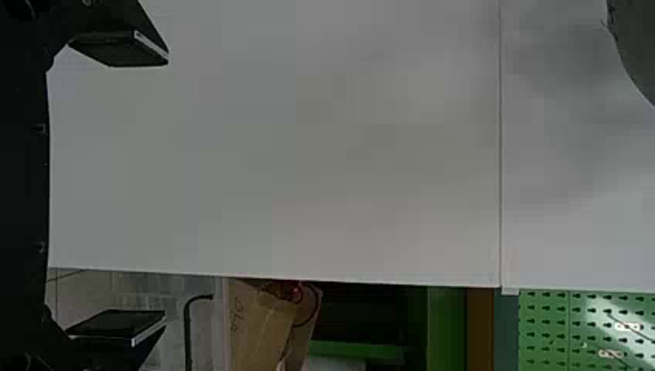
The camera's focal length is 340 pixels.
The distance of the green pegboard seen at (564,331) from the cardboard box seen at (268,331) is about one hundred eight centimetres.
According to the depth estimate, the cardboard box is seventy-eight centimetres from the camera.
